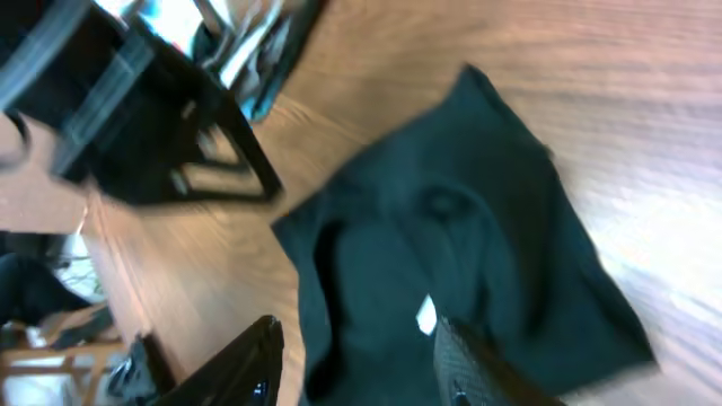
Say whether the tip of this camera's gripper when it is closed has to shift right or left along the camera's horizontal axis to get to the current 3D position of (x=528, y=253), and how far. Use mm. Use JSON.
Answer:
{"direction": "right", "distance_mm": 96}

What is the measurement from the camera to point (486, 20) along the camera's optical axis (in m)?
0.296

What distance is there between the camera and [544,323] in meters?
0.213

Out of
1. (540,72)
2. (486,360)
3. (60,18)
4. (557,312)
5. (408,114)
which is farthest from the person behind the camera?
(408,114)

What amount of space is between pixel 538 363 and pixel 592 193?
4.29 inches

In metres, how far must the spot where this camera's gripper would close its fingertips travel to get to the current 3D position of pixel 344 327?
0.198

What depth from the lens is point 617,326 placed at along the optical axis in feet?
0.652

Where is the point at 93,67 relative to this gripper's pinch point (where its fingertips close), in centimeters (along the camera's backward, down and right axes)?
(-4.1, -8.5, -9.9)

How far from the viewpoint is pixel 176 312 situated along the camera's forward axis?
47.2cm

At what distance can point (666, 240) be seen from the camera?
0.201m

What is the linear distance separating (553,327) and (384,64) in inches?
10.38

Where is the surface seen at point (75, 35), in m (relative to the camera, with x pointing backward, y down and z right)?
(-0.130, -0.060, -0.102)

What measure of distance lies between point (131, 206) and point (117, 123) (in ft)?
0.116

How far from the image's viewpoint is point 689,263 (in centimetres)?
19.4

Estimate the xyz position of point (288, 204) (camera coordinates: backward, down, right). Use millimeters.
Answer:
(-388, 3, -74)

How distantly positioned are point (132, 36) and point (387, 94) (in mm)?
233

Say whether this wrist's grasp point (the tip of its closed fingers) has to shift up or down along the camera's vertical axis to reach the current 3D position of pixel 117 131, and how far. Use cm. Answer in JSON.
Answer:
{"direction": "up", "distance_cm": 6.1}

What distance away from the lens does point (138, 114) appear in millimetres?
138

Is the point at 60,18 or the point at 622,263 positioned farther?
the point at 622,263

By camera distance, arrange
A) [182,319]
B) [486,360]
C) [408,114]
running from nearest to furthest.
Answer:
[486,360] < [408,114] < [182,319]

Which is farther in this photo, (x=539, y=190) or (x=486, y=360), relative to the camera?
(x=539, y=190)

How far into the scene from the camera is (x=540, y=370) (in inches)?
8.17

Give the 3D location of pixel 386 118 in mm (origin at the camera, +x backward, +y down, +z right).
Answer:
(-336, -76, 26)

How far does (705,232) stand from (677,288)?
33 millimetres

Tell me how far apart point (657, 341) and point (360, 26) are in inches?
14.05

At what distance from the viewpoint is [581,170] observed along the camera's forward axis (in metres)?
0.233

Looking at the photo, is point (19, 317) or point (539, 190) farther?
point (19, 317)
